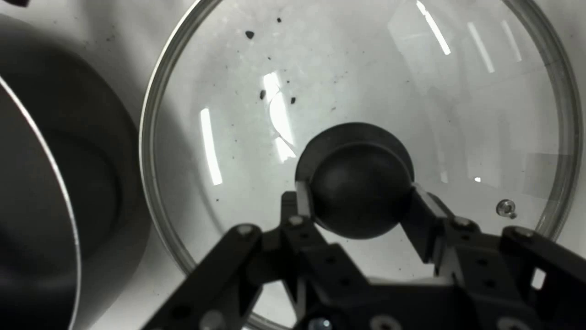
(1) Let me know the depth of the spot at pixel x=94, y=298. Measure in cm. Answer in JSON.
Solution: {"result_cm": 18.4}
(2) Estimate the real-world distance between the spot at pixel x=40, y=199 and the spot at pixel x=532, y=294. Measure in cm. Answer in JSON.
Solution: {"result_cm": 33.2}
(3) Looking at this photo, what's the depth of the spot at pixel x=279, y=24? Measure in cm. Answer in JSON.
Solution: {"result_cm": 22.6}
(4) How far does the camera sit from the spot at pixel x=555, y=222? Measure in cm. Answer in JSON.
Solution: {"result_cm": 19.2}
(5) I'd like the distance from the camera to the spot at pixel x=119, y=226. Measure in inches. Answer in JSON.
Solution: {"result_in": 7.8}
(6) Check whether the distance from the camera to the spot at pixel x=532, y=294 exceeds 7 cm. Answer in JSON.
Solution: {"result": true}
